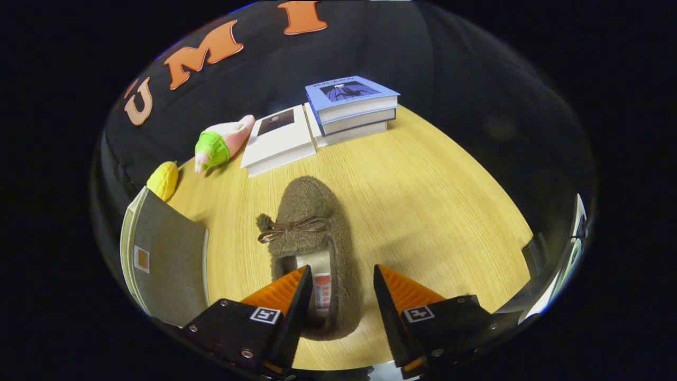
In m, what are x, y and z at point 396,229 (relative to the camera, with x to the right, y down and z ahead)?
(0.071, 0.049, 0.216)

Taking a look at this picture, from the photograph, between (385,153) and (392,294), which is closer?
(392,294)

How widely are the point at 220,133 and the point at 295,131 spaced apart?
19.8 centimetres

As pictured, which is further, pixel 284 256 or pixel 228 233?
pixel 228 233

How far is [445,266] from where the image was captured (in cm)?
17.0

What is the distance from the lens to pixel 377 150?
1.057ft

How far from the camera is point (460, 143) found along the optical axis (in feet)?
2.151

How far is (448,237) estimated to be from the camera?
192 millimetres

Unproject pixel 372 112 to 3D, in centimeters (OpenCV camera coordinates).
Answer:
(5.6, -18.7, 29.2)

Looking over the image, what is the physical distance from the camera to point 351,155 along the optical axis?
0.326 meters

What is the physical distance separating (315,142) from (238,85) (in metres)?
0.479

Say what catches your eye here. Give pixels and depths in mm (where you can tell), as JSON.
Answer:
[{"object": "tabletop", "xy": [423, 211], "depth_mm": 225}, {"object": "storage box", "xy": [164, 260]}, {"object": "brown slipper", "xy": [311, 248], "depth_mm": 151}]

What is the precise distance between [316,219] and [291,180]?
17.0 centimetres

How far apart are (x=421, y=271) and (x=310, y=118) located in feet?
1.402

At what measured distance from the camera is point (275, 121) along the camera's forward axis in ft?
1.367

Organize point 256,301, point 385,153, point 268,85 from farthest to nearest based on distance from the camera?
point 268,85, point 385,153, point 256,301

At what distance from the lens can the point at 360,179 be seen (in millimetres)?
283

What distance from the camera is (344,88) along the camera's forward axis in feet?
1.070
